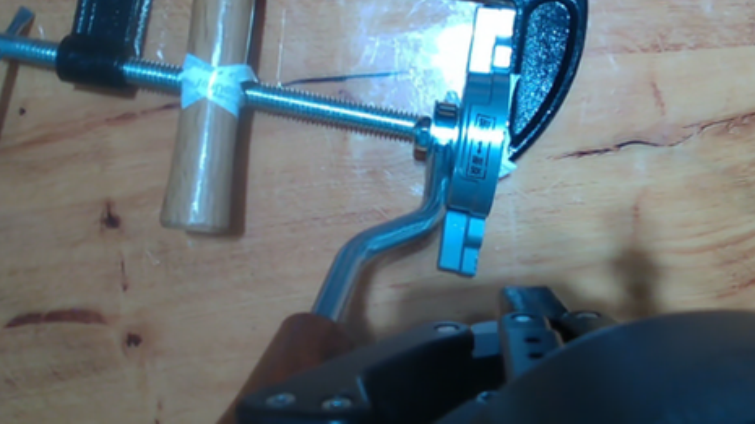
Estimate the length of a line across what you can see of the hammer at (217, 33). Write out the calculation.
True size ≈ 3.1 cm
Endpoints: (190, 29), (248, 38)
Apparent size = √((248 − 190)² + (38 − 29)²) = 59 px
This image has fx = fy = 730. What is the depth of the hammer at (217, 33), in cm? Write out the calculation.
Distance from the camera = focal length × true size ÷ apparent size = 730 × 3.1 ÷ 59 = 38.4 cm
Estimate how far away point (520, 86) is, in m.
0.417
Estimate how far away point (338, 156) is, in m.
0.442
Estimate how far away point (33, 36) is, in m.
0.454
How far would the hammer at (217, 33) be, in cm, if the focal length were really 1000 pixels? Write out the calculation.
Distance from the camera = focal length × true size ÷ apparent size = 1000 × 3.1 ÷ 59 = 52.5 cm
